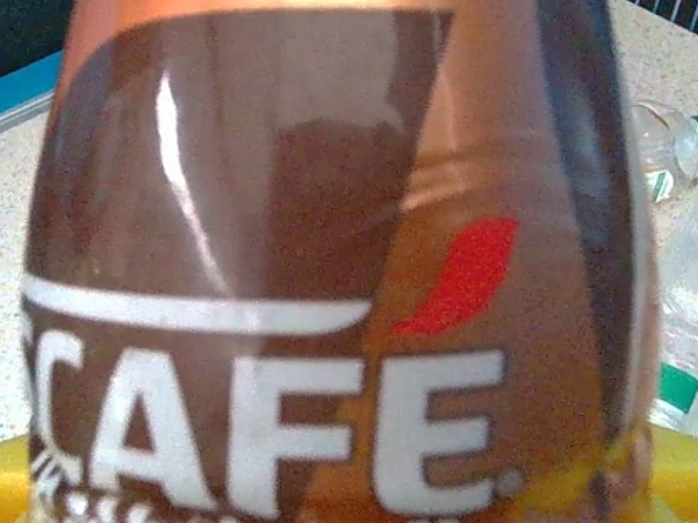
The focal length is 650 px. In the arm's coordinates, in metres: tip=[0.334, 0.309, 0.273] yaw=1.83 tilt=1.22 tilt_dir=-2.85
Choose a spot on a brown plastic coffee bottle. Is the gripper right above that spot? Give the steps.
Brown plastic coffee bottle: pixel (340, 333)
Going straight down, the gripper lands at: (335, 437)
Gap right in the image ≈ 0.006 m
Gap up in the image ≈ -0.014 m (measured in the arm's xy plane; from this camera angle, the point appears above the landing spot)
Image right, in the arm's axes = (cos(yaw), sin(yaw)) = (cos(1.83), sin(1.83)) = (-0.256, 0.967)
Image up, in the arm's axes = (-sin(yaw), cos(yaw)) = (-0.967, -0.256)
Move = gap right × image right + gap up × image up = 0.006 × (-0.256, 0.967) + (-0.014) × (-0.967, -0.256) = (0.012, 0.009) m
Target = tip + move = (0.334, 0.309) + (0.012, 0.009) = (0.346, 0.318) m
Length of the move = √(0.012² + 0.009²) = 0.015 m
Lined up (within 0.02 m)? 0.015 < 0.02, so yes
